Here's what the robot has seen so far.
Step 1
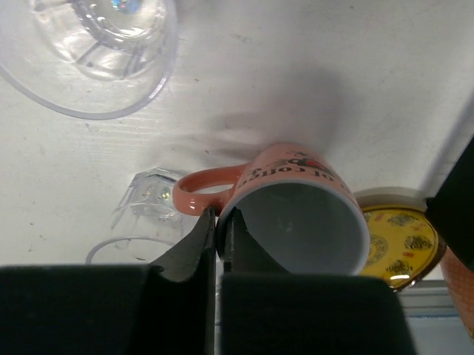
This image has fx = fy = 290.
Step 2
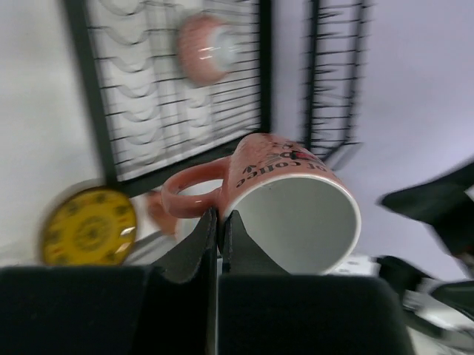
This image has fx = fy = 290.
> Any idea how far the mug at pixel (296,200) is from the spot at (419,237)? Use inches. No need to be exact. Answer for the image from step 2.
28
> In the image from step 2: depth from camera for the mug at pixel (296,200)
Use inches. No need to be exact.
7
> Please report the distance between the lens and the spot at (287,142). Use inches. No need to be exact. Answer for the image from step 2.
7
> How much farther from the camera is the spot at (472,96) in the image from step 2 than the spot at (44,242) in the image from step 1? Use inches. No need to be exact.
13
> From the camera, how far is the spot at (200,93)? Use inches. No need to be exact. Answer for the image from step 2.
21
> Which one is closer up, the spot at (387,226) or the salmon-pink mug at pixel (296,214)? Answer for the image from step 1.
salmon-pink mug at pixel (296,214)
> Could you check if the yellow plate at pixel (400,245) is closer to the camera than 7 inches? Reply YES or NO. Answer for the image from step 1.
NO
